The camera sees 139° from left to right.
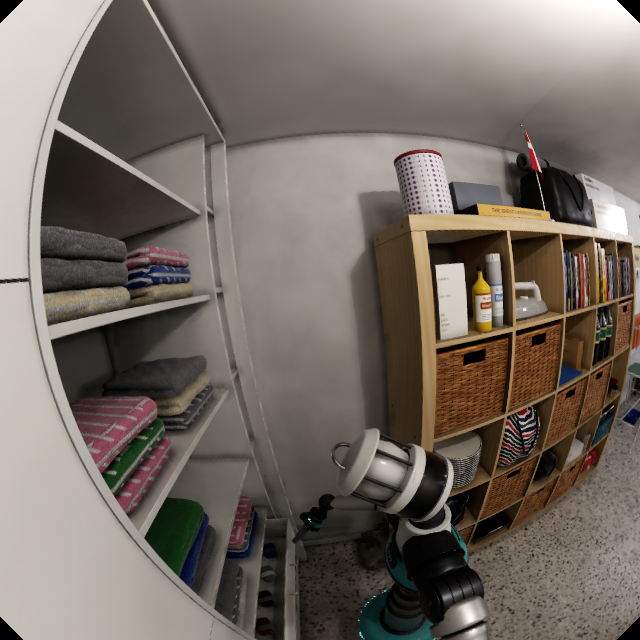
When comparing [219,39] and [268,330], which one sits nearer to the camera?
[219,39]

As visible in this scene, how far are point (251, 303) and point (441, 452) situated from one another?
103.1 centimetres

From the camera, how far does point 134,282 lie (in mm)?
526

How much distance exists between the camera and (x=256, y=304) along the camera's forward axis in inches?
42.89

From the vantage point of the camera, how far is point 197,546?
42.4 cm

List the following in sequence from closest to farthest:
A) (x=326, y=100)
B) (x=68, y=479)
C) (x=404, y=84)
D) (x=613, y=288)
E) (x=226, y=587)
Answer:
(x=68, y=479), (x=226, y=587), (x=404, y=84), (x=326, y=100), (x=613, y=288)

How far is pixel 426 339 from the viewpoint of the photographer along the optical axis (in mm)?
733

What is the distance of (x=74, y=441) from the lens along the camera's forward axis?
15.5 centimetres

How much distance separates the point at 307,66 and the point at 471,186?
2.303ft

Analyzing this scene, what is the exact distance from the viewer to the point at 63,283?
26.0 cm

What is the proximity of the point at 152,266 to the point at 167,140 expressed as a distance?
1.932ft

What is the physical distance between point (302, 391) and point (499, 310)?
2.893 feet

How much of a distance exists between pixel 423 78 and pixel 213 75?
685 millimetres

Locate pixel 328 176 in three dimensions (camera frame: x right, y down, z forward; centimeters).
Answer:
(3.7, -62.4, 102.8)

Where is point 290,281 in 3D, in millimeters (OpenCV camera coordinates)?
(-123, -161, 1085)

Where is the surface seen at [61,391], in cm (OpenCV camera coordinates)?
(-24.4, 6.7, 15.5)

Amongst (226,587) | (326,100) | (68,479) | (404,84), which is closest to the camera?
(68,479)

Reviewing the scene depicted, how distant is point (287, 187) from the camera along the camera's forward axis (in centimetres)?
102.4

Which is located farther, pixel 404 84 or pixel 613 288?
pixel 613 288

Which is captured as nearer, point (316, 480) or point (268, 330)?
point (268, 330)

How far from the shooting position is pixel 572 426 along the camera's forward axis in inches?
35.89

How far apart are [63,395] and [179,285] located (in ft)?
1.897

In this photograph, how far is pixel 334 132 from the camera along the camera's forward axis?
3.235 feet
